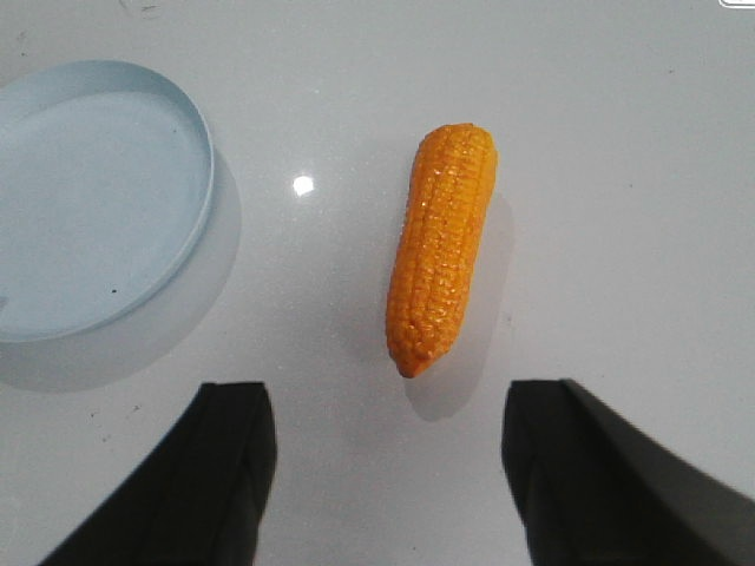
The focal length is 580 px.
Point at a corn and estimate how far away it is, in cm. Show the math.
Pixel: (452, 183)
Endpoints: (413, 377), (464, 123)
Size in the image = sqrt((464 - 413)^2 + (377 - 123)^2) = 259 px
Actual size ≈ 13.2 cm
Distance = focal length * actual size / size in the image = 580 * 13.2 / 259 = 29.6 cm
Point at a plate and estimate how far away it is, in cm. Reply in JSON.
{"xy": [106, 146], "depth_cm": 37.0}
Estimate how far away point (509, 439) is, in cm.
10.8
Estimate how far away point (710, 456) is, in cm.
27.2
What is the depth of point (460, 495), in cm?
27.4
